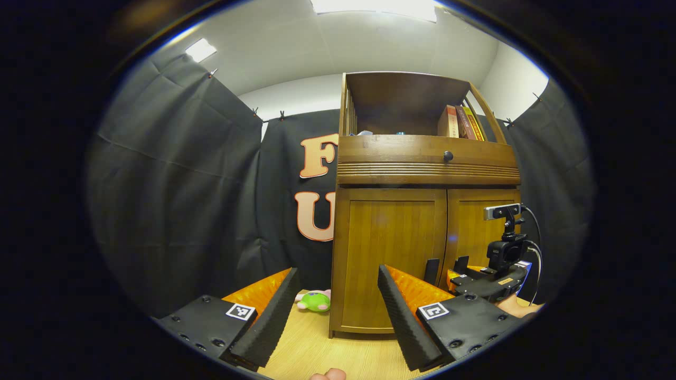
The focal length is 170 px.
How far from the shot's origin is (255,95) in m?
2.027

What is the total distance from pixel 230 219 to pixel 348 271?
0.710 meters

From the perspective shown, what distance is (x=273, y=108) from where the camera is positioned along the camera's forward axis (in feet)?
6.258

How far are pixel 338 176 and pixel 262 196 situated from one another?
2.495 feet

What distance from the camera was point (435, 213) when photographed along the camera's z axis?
370 mm

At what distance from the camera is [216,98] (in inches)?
24.24

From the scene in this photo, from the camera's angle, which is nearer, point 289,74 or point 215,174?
point 215,174

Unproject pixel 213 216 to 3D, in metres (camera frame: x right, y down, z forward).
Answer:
(-0.598, 0.129, 0.652)

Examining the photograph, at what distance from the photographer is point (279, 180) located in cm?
106.3

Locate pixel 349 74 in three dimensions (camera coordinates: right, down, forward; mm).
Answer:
(57, -600, 582)

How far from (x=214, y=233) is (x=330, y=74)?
2671 millimetres

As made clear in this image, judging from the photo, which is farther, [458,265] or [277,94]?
[277,94]

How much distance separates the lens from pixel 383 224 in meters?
0.391

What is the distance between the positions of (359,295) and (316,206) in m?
0.623

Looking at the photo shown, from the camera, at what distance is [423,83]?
0.542 meters

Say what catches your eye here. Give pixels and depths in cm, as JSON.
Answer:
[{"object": "shoe cabinet", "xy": [422, 232], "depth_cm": 37.0}, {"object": "green-and-pink plush toy", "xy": [311, 301], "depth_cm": 57.1}]

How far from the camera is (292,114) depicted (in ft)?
3.926

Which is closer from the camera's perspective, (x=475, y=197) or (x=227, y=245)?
(x=475, y=197)
